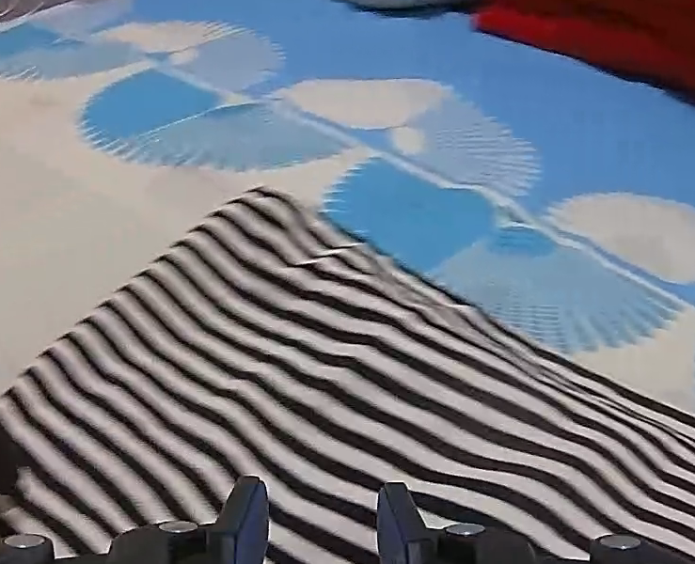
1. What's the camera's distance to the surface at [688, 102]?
roughly 0.799 m
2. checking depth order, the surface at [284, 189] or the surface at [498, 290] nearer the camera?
the surface at [498, 290]
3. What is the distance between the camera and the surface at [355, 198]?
roughly 0.516 m
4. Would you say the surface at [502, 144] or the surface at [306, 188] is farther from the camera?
the surface at [502, 144]
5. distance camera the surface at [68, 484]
roughly 0.286 m
